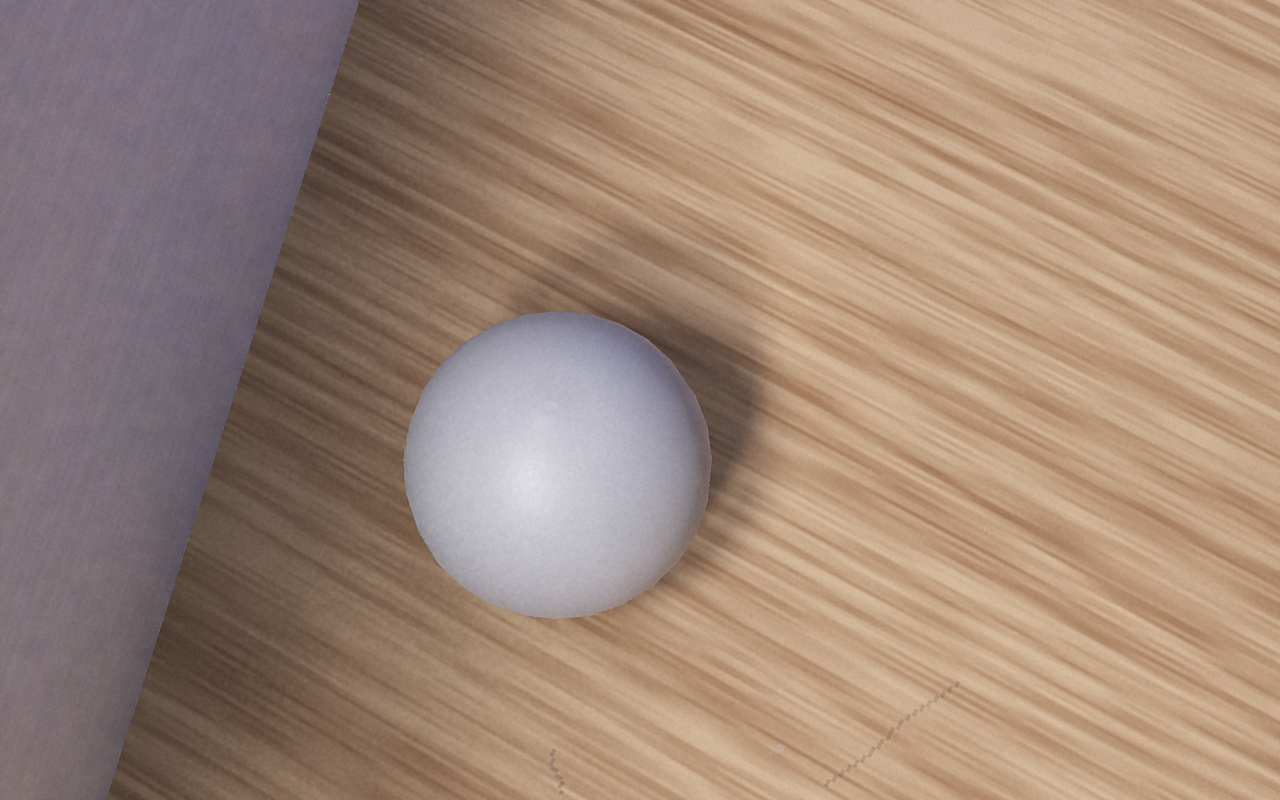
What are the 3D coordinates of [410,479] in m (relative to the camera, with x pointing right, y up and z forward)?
(-0.041, -0.014, 0.346)

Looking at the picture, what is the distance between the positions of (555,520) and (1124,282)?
0.14 meters

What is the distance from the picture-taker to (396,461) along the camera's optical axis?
0.39 m

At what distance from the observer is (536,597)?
1.122 feet

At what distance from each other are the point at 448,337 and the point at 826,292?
0.08m

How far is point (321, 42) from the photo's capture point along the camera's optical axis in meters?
0.41

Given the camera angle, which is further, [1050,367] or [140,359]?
[1050,367]

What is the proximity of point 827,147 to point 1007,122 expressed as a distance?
0.129ft

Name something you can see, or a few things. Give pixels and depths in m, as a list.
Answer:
- ball (557,465): 0.330 m

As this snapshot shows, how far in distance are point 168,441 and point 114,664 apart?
1.65 inches

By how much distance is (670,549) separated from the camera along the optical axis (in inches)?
13.60

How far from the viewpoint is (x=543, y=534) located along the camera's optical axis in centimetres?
33.2

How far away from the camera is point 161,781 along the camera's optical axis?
1.198 feet

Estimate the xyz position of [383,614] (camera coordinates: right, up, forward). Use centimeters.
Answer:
(-5.0, -4.2, 37.7)

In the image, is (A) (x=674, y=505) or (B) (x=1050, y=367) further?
(B) (x=1050, y=367)

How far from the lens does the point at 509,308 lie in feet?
1.32

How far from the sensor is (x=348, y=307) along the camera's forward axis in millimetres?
401

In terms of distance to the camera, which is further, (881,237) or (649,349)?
(881,237)
